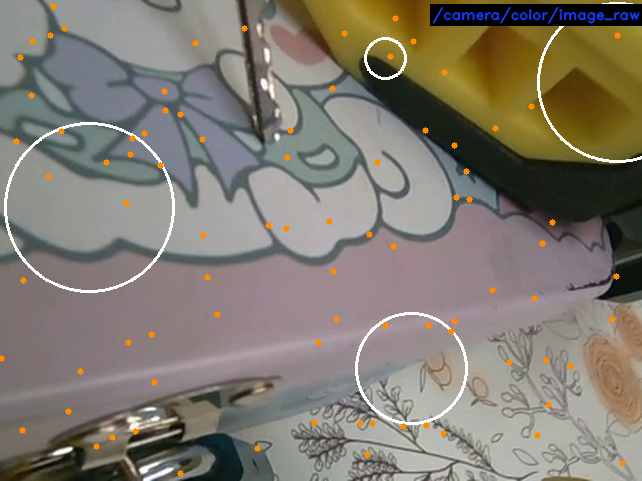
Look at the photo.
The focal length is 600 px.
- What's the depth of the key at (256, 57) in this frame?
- about 64 mm
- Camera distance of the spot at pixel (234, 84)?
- about 64 mm
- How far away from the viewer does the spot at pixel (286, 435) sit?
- about 135 mm
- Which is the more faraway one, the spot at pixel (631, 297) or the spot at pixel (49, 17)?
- the spot at pixel (631, 297)
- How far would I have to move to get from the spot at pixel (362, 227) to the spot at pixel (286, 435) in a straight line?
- about 84 mm
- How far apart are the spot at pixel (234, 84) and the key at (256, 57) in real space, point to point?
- about 4 mm
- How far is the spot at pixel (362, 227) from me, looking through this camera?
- about 66 mm
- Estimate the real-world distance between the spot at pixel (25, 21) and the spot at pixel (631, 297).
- about 113 mm
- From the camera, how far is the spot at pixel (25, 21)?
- about 52 mm
